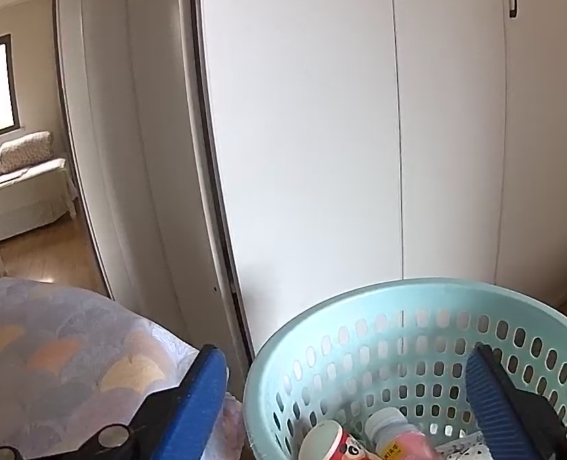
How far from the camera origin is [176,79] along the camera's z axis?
60.3cm

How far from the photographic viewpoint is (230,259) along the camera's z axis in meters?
0.635

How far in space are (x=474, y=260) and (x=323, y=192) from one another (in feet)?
1.680

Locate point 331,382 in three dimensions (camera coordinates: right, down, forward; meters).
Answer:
(0.041, 0.140, 0.369)

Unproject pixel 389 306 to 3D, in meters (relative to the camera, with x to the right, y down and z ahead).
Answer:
(0.100, 0.073, 0.385)

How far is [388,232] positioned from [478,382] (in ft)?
2.317

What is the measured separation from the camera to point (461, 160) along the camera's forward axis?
84.3cm

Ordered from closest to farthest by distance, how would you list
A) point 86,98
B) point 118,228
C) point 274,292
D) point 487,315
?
point 487,315
point 274,292
point 86,98
point 118,228

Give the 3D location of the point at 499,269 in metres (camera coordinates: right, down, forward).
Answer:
(0.586, 0.105, 1.039)

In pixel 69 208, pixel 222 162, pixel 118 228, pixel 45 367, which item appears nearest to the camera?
pixel 45 367

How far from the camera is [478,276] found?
989 mm

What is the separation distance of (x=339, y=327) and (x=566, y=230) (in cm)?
123.9

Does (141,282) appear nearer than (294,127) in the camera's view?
No

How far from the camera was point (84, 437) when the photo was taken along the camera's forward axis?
0.720ft

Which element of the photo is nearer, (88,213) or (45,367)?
(45,367)

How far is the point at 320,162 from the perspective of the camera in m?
0.661

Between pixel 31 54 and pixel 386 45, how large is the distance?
4727 mm

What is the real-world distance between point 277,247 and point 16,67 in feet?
15.676

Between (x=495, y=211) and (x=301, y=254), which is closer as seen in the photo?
(x=301, y=254)

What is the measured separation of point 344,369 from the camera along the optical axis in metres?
0.378

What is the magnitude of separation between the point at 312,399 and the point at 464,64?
742mm

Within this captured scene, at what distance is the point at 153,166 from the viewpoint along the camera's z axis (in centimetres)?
100.5

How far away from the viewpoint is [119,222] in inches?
42.75
